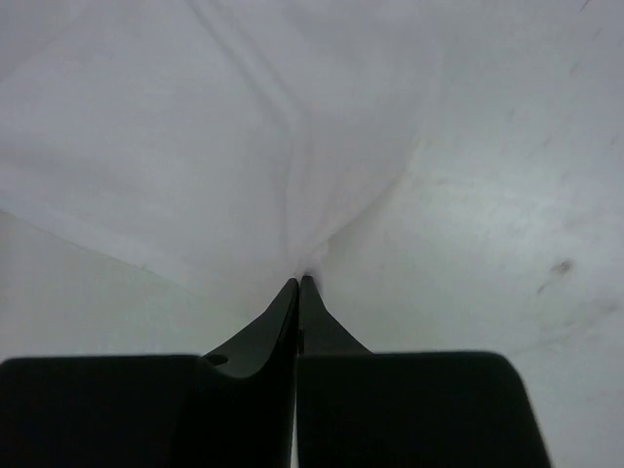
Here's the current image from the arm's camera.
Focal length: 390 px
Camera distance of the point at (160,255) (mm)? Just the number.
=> 292
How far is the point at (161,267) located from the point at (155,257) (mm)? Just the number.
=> 9
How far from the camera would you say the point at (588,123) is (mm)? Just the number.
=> 230
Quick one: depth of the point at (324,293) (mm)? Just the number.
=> 260
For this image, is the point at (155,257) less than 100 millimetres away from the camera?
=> no
